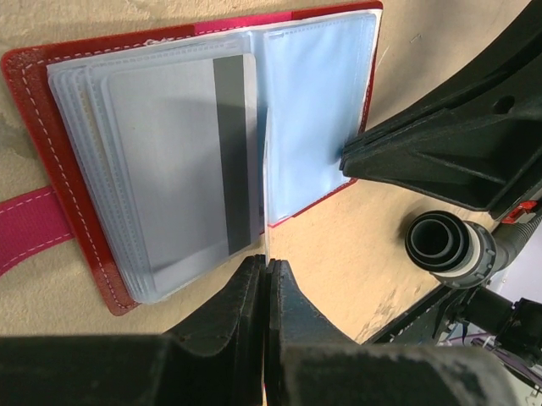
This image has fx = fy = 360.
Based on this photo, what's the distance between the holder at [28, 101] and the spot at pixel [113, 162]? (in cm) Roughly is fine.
3 centimeters.
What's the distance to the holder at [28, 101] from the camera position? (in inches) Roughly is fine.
4 inches.
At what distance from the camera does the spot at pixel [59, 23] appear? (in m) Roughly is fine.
0.10 meters.
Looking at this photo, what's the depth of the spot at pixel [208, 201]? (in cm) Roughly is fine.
15 centimeters.
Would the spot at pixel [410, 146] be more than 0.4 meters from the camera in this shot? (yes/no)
No.
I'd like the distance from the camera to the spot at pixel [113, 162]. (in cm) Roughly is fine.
12 centimeters.
